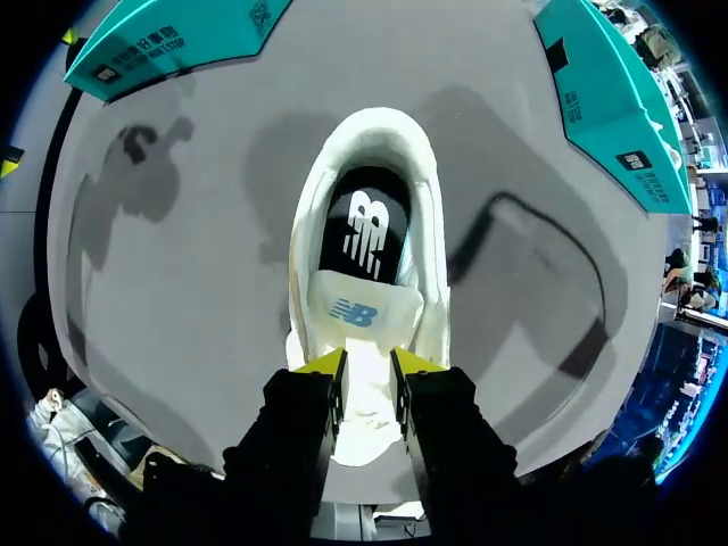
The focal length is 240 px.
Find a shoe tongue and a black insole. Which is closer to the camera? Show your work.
Shoe tongue: at (349, 307), depth ≈ 11.9 cm
Black insole: at (370, 209), depth ≈ 16.4 cm
Comparison: 11.9 < 16.4
Answer: shoe tongue
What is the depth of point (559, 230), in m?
0.222
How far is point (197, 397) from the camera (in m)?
0.209
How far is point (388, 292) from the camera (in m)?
0.126
